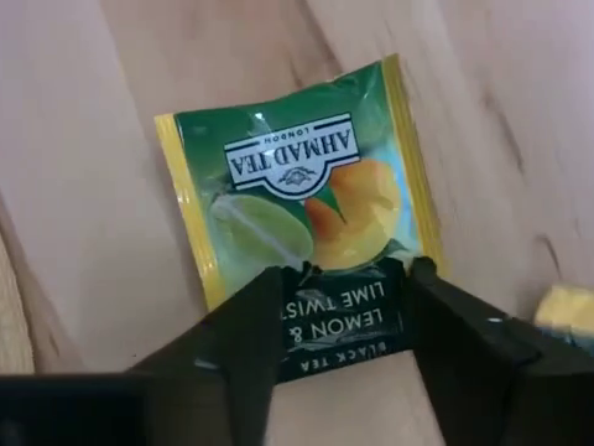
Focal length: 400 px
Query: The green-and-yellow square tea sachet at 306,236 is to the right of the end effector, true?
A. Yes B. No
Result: B. No
